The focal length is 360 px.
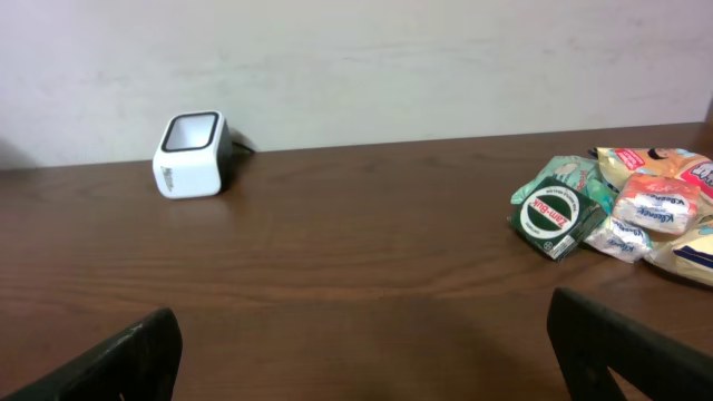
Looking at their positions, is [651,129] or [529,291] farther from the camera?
[651,129]

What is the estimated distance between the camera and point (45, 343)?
306 millimetres

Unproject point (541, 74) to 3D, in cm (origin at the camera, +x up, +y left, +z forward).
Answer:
(19.0, -28.6, 54.5)

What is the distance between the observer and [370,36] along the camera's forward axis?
524 mm

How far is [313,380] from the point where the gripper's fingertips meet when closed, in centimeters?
19.2

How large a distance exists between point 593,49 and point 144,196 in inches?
27.13

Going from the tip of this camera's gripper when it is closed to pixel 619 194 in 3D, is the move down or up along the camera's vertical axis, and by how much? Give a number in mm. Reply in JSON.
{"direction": "up", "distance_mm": 39}

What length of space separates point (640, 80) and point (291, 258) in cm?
58.4

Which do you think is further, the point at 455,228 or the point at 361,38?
the point at 361,38

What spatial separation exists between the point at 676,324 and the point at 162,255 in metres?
0.48

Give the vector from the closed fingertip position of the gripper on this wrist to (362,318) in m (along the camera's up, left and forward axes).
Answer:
(-0.065, -0.008, 0.209)

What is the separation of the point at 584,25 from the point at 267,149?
51.6 centimetres

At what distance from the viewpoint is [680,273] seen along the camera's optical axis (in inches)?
11.80

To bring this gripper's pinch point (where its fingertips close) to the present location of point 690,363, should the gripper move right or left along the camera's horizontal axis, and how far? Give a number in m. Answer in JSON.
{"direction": "right", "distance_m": 0.056}

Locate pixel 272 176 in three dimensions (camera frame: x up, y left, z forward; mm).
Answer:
(34, 121, 542)

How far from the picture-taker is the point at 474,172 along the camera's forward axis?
0.50m

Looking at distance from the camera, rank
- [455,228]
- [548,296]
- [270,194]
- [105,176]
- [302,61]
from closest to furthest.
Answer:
[548,296], [455,228], [270,194], [302,61], [105,176]

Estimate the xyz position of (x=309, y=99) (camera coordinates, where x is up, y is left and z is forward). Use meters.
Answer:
(0.158, 0.070, 0.576)

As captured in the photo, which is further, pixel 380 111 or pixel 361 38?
pixel 380 111

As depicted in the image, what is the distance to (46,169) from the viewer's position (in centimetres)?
63.4

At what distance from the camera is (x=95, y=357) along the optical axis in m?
0.07

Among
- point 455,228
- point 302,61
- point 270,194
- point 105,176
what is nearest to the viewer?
point 455,228

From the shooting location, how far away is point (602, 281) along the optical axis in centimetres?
31.6

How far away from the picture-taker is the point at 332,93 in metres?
0.57

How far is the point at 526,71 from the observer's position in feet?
1.78

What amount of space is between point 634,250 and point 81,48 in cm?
75.5

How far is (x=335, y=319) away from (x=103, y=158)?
0.58 metres
